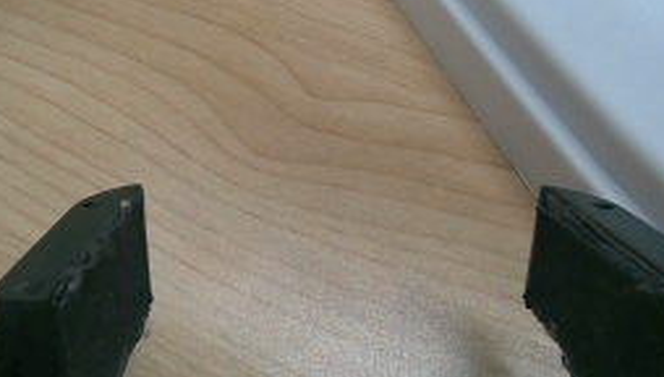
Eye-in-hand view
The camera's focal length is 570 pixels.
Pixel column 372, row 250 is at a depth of 133 mm.
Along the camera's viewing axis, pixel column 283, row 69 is 165 mm out.
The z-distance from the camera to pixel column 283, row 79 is 163 mm.
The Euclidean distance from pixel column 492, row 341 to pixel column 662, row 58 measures 71 mm.
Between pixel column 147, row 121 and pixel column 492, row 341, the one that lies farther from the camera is pixel column 147, row 121.
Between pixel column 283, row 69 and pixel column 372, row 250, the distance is 63 mm.
